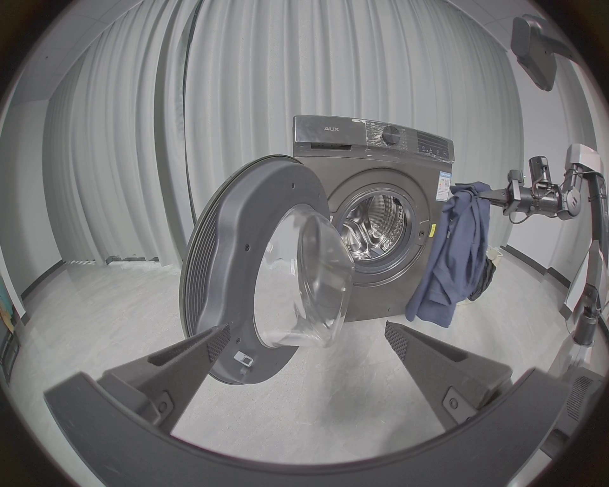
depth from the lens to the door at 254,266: 20 centimetres
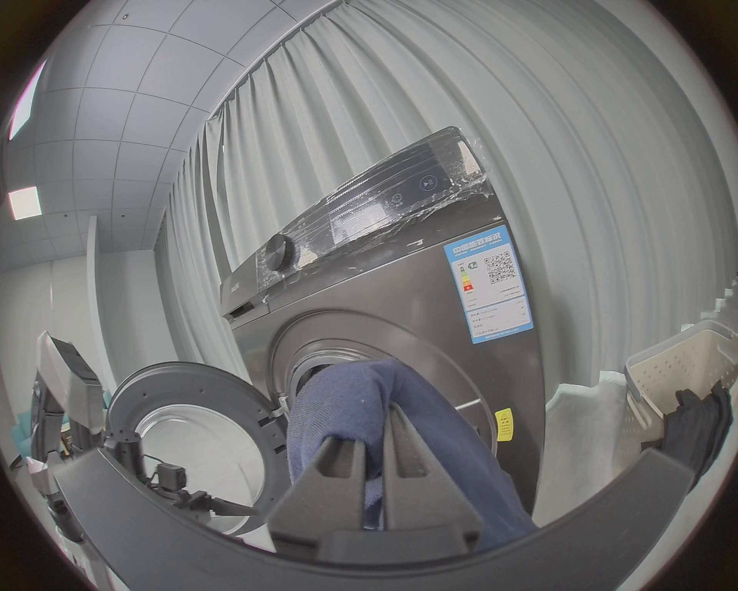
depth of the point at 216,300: 130 centimetres
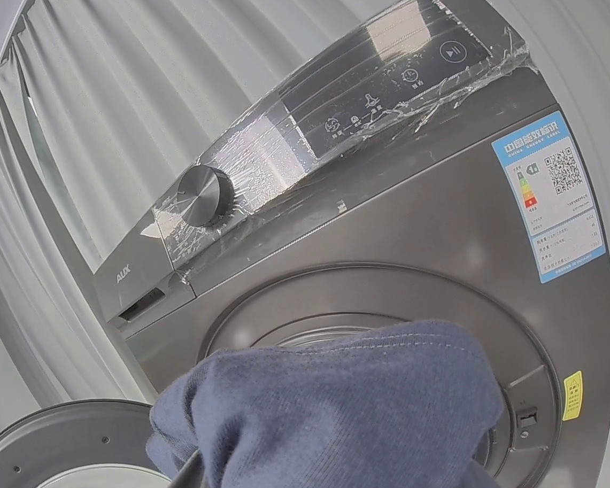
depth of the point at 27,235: 113 centimetres
